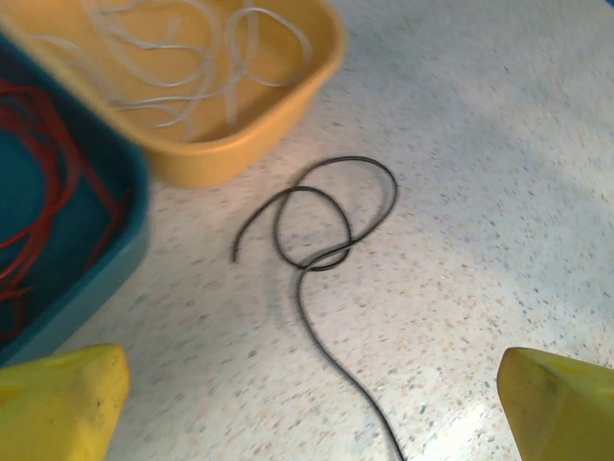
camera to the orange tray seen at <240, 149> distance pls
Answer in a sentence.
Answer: The estimated depth of the orange tray seen at <240, 149> from the camera is 20.3 cm.
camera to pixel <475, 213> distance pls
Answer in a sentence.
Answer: The estimated depth of pixel <475, 213> from the camera is 28.7 cm.
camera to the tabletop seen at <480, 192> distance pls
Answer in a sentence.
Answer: The estimated depth of the tabletop seen at <480, 192> from the camera is 29.5 cm.
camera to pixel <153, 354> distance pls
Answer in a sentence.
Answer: The estimated depth of pixel <153, 354> from the camera is 21.3 cm.
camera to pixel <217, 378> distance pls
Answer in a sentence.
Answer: The estimated depth of pixel <217, 378> from the camera is 21.4 cm.
